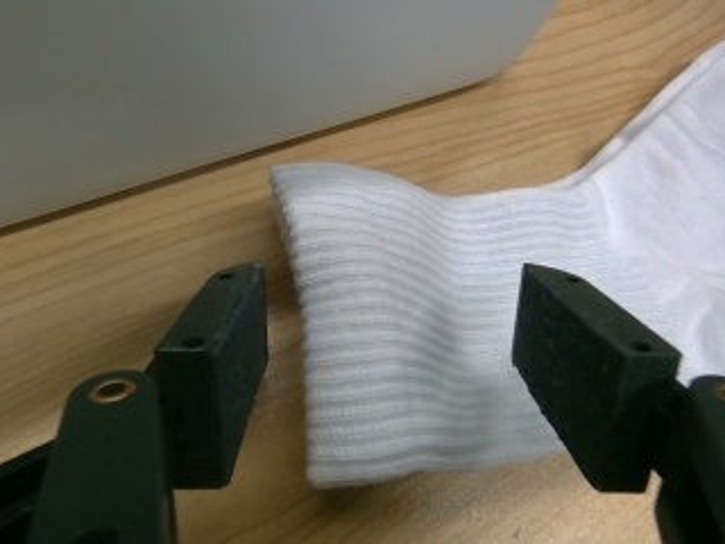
Who is nearer to the camera, the spot at pixel <316, 372> or the spot at pixel <254, 189>?
The spot at pixel <316, 372>.
In this picture, how far from the camera is the spot at pixel <350, 279>, in meters?
About 0.161 meters.
Checking: how far is the spot at pixel <685, 402> from my camera right now, in meters?
About 0.072 meters.
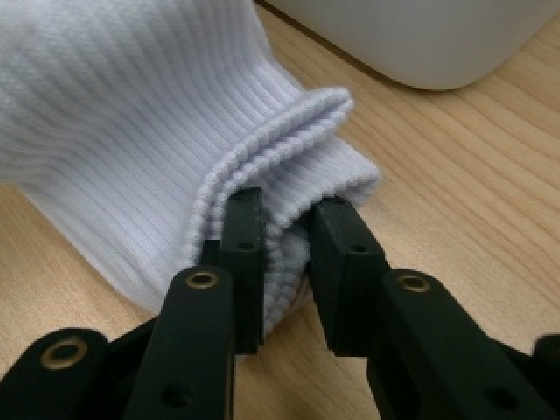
In this picture, how far from the camera is the sock at <102, 132>, in meters?
About 0.095 meters.
Checking: how far is the spot at pixel <27, 261> from my camera right now, in meters?
About 0.114 meters.
